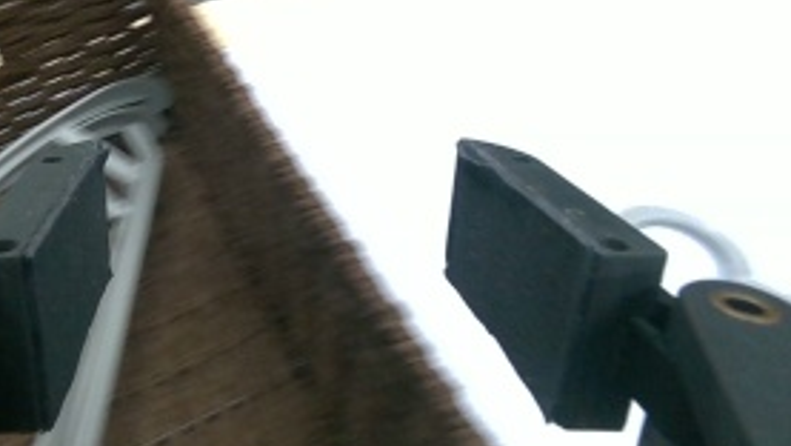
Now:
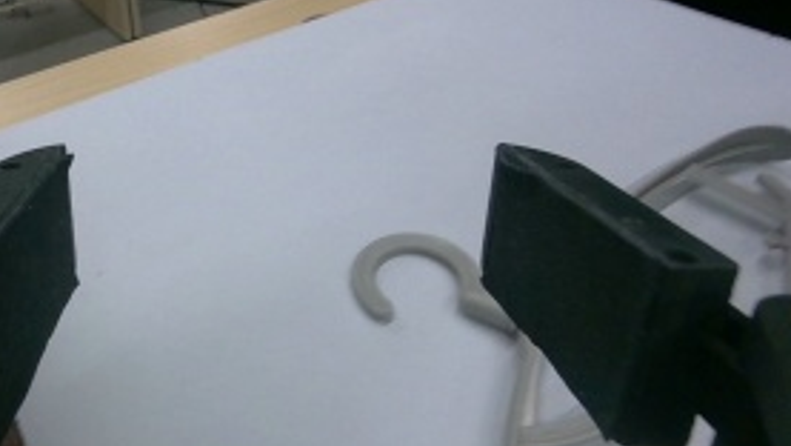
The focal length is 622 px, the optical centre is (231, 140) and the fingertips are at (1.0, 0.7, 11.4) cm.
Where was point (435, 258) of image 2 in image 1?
[695, 234]
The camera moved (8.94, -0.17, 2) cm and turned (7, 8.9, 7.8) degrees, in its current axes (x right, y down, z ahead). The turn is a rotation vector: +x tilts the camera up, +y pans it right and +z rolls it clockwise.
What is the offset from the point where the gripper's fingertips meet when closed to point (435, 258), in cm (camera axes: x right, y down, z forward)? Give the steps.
Same point in image 1: (695, 234)
Lens distortion: small
Corrected for the turn = (695, 234) rotated by (-7, -8.9, -7.8) degrees = (579, 247)
Shift in x = 579 - 435 = 144 px
Pixels from centre = 579 - 231 = 348 px
Depth = (focal length * move right - pixels from centre * move ahead) / shift = (622 * 8.94 - 348 * 2) / 144 = (5560.68 - 696) / 144 = 4864.68 / 144 = 33.8 cm
Right of the camera = (x - centre x) * depth / focal length = (435 - 231) * 33.8 / 622 = 11.1 cm
Down from the camera = (y - centre y) * depth / focal length = (258 - 140) * 33.8 / 622 = 6.4 cm
Offset = (right, down, depth) - fingertips = (11.1, 6.4, 33.8) - (1.0, 0.7, 11.4) = (10.1, 5.7, 22.4) cm
Would closing now pinch that exact spot? no
